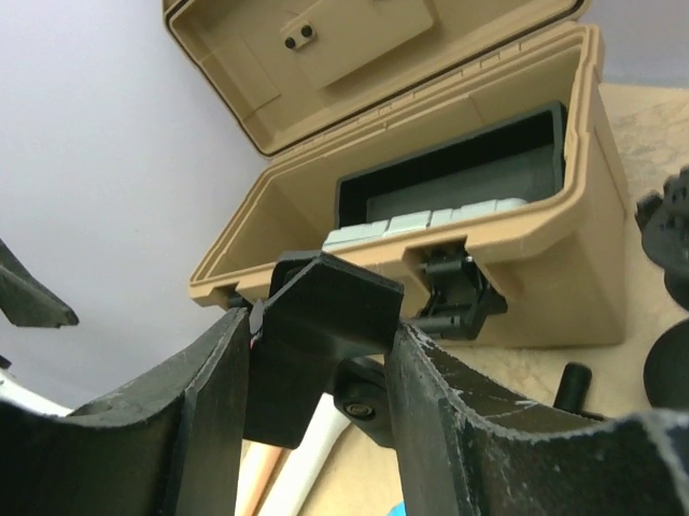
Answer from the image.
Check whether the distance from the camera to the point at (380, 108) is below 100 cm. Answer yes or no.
yes
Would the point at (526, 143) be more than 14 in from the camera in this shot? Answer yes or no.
yes
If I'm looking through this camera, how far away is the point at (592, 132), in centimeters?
33.8 cm
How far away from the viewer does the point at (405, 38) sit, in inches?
19.8 in
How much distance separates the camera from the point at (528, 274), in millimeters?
338 mm
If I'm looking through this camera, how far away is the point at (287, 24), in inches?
21.2 in
